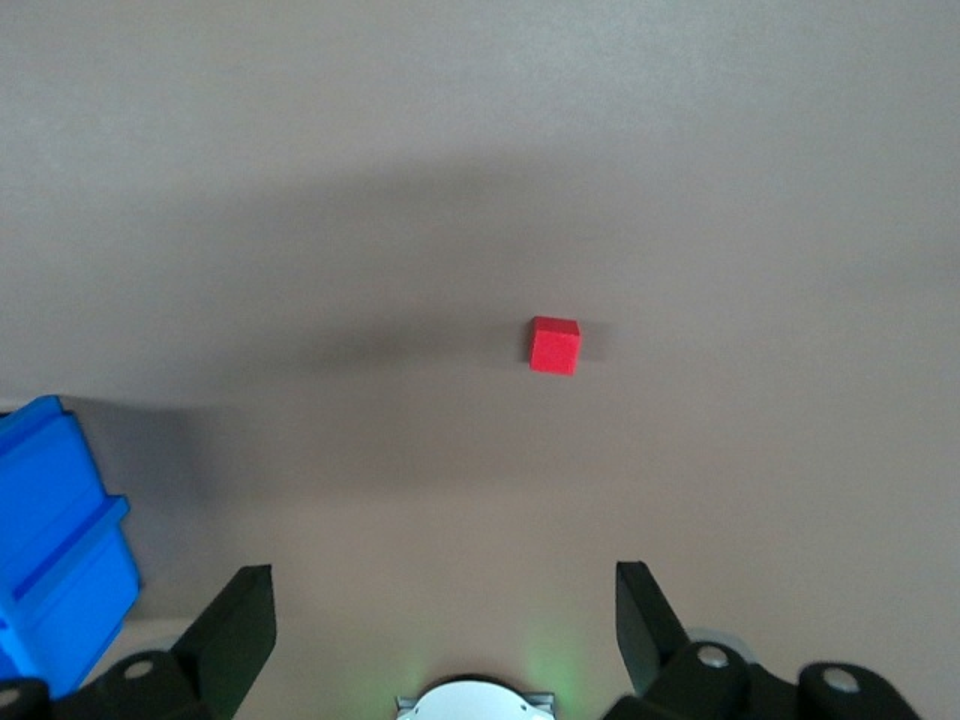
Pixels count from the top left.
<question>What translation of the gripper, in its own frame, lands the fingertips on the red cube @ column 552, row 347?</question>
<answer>right by 68 mm, up by 37 mm, forward by 299 mm</answer>
